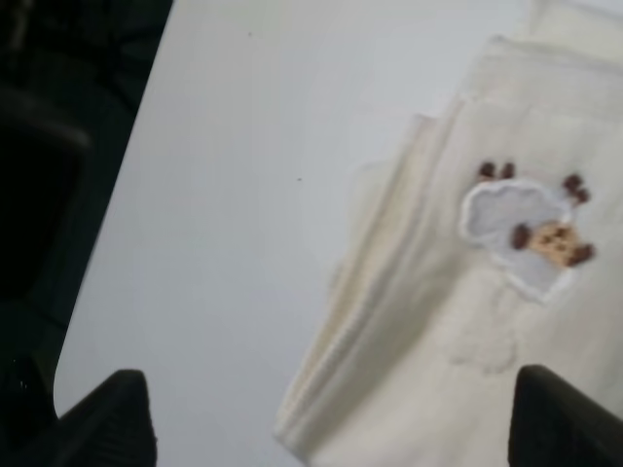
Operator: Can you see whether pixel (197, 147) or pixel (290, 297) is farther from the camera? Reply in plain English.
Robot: Pixel (197, 147).
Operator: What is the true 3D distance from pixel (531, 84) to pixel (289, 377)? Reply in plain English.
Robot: ~15.4 centimetres
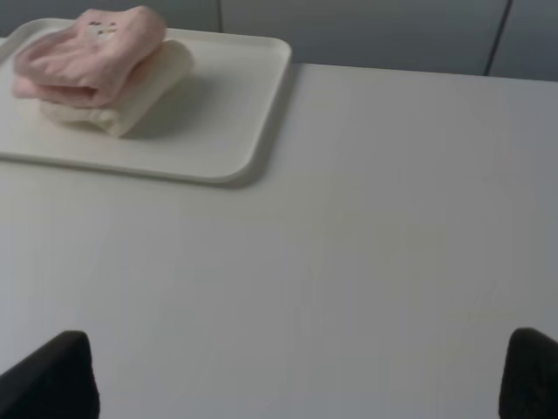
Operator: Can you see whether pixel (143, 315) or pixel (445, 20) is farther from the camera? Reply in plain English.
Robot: Pixel (445, 20).
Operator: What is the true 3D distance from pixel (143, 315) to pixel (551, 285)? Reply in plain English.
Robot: ~32.9 centimetres
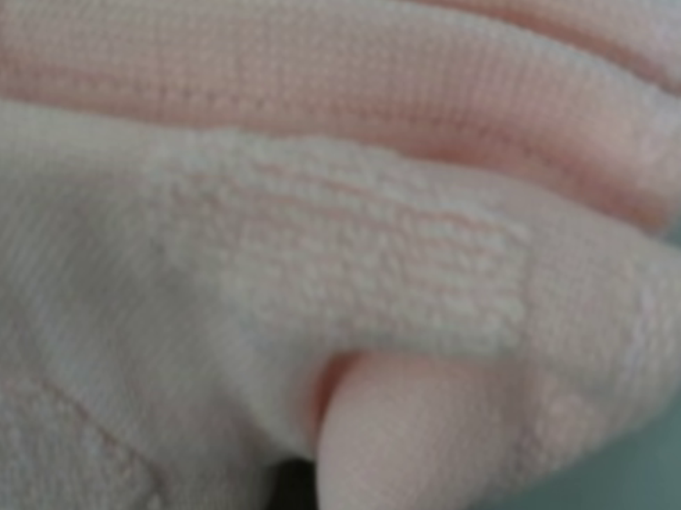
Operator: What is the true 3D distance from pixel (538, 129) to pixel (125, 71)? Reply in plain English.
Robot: ~4.7 centimetres
